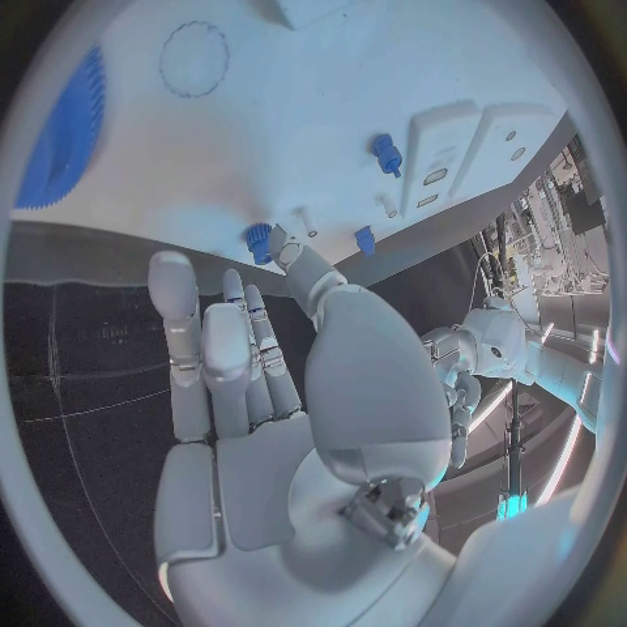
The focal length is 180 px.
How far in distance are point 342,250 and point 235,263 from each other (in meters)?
0.14

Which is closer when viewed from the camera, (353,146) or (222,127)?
(222,127)

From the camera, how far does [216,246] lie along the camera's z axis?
127 mm

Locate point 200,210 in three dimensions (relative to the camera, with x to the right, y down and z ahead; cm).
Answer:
(-6.5, -5.0, 8.9)

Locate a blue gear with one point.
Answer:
(59, 131)

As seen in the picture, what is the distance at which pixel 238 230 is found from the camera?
0.12 meters

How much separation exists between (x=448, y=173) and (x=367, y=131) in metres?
0.10

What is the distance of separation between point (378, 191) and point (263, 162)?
4.03 inches

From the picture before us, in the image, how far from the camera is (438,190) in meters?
0.13

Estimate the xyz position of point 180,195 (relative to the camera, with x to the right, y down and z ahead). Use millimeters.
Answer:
(-68, -51, 72)

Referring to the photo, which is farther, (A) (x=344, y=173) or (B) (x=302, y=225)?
(B) (x=302, y=225)

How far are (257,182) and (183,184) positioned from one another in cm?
4.2

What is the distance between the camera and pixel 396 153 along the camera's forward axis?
0.08 metres

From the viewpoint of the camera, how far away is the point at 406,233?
0.804 ft

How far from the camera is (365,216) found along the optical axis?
0.546 ft

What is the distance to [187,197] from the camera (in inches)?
2.98

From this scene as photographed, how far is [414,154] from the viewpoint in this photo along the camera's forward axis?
0.292 ft

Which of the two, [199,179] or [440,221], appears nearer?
[199,179]
